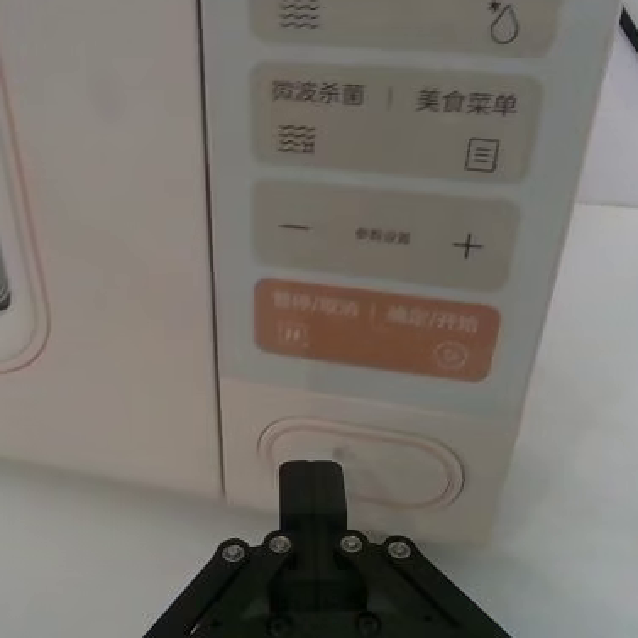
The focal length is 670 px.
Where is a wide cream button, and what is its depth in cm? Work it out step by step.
Location: (388, 462)
Opposite edges: (257, 447), (463, 482)
Size in the image = √((463 − 257)² + (482 − 447)²) = 209 px
Real size ≈ 5.7 cm
Distance = focal length × real size ÷ size in the image = 670 × 5.7 ÷ 209 = 18.3 cm
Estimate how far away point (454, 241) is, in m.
0.146
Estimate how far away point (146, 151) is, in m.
0.154
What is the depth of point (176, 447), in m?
0.201
